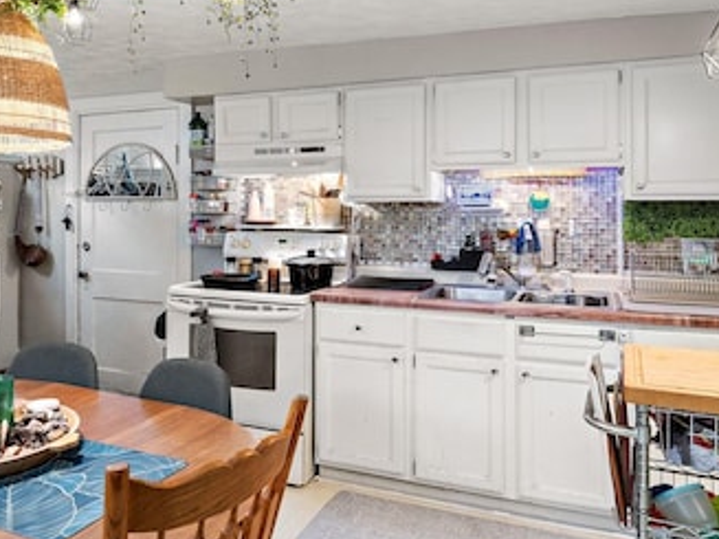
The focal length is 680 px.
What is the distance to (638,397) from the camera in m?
1.78

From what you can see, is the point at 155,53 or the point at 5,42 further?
the point at 155,53

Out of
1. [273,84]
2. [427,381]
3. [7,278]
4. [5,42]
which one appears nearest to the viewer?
[5,42]

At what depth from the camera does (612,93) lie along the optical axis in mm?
3326

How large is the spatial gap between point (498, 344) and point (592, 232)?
0.93 metres

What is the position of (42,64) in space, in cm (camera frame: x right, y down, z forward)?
(-84, -54, 170)

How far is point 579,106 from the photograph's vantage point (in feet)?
11.1

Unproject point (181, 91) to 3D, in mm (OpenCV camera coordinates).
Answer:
(-1138, -1137, 4169)

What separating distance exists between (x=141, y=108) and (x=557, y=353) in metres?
3.21

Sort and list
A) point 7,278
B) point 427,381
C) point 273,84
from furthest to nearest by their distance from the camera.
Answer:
point 7,278 → point 273,84 → point 427,381

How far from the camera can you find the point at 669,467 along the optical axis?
201 centimetres

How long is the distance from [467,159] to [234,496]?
105 inches

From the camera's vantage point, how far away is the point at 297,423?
1.37 m

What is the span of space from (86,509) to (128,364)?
361 centimetres

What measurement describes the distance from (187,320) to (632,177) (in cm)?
236

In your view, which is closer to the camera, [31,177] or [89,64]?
[89,64]

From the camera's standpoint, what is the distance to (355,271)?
4069mm

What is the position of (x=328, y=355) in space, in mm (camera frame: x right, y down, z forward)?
(-166, 423, 3502)

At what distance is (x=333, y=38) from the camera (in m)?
3.67

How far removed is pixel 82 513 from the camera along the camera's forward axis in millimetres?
1413

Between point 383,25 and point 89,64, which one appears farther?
point 89,64

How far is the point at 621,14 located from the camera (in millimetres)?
3268

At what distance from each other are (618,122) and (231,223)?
2372mm
